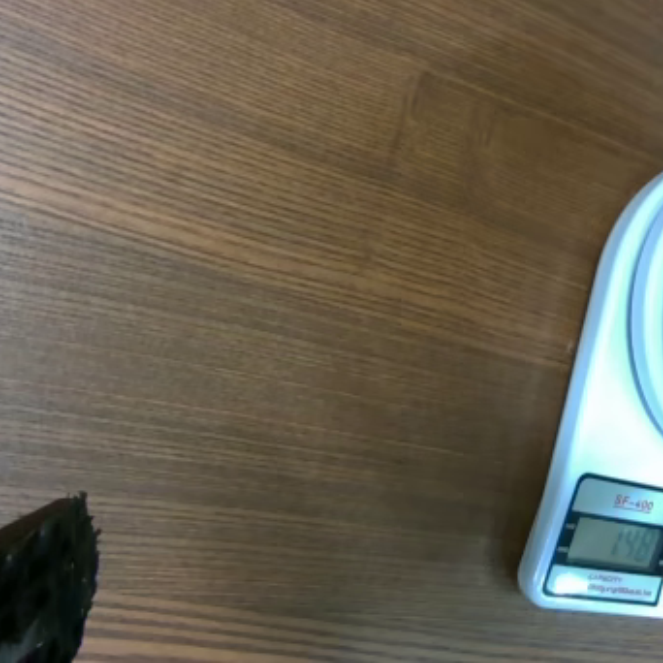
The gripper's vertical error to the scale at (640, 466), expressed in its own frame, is 10.4 centimetres down.
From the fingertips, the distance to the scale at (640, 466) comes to 20.4 centimetres.
